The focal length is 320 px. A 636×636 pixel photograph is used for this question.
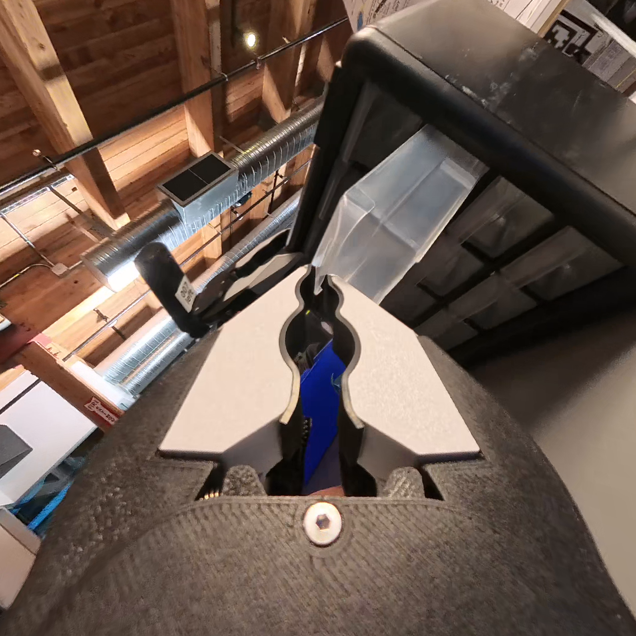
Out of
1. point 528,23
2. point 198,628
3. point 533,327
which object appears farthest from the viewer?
point 528,23

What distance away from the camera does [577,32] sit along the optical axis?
1.852m

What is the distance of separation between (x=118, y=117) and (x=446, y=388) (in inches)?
138.15

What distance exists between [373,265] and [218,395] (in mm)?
96

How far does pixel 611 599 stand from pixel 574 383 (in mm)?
169

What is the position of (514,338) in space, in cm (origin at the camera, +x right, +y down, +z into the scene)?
(14.7, 1.5, 23.8)

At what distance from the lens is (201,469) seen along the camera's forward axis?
0.063 metres

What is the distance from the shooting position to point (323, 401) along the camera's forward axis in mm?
566

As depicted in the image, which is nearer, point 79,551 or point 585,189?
point 79,551

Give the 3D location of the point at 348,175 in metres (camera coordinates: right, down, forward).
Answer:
(0.022, -0.103, 0.227)

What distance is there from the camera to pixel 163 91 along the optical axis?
2.827 metres

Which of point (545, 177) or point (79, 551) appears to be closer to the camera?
point (79, 551)

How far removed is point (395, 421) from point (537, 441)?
6.13 inches

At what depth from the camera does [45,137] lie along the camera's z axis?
7.605ft

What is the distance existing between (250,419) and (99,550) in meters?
0.030

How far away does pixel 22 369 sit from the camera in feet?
11.651

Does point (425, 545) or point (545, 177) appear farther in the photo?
point (545, 177)

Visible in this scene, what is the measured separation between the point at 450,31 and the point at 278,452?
0.798 feet

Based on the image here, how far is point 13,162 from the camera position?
7.436ft

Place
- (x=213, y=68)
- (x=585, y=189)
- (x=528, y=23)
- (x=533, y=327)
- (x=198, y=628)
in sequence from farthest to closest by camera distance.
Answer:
(x=213, y=68) → (x=528, y=23) → (x=533, y=327) → (x=585, y=189) → (x=198, y=628)

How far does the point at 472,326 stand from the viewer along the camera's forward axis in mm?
269

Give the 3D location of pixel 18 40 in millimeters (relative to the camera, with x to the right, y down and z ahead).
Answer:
(-1520, -1408, 1600)

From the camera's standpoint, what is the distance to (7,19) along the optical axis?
1507 millimetres
